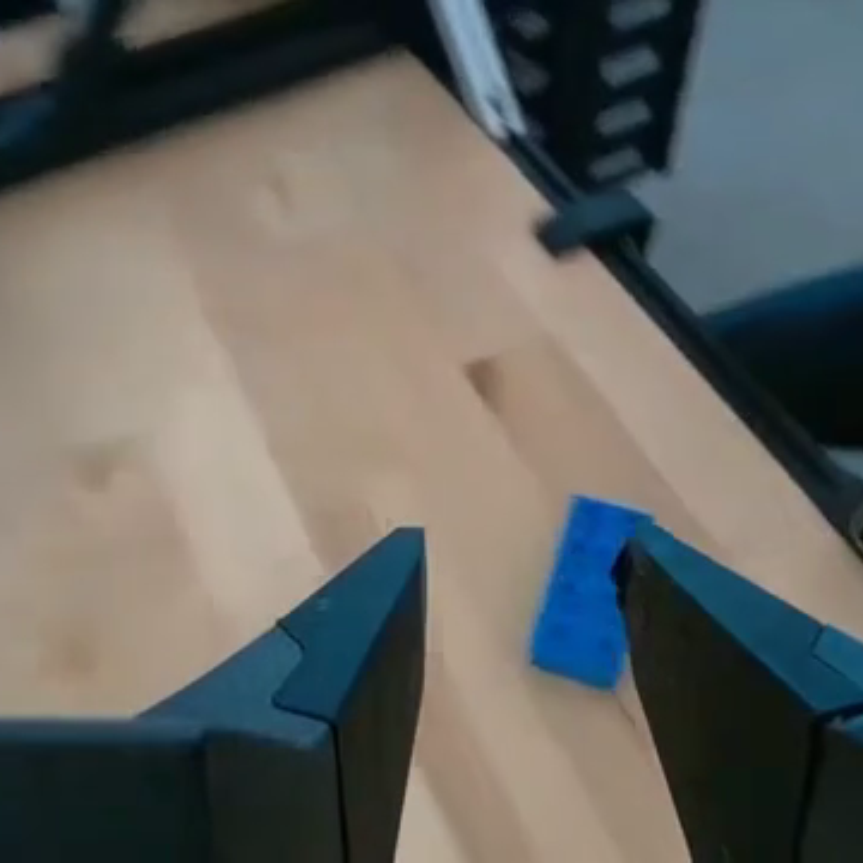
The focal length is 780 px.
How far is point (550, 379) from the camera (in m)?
0.351
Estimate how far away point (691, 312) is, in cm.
36.8
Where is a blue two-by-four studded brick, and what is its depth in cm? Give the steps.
Position in the image: (578, 626)
Edges: (570, 678), (614, 503)
Apparent size = √((614 - 570)² + (678 - 503)²) = 180 px
Real size ≈ 6.6 cm
Depth = focal length × real size / apparent size = 780 × 6.6 / 180 = 28.6 cm
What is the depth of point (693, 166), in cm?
164.5
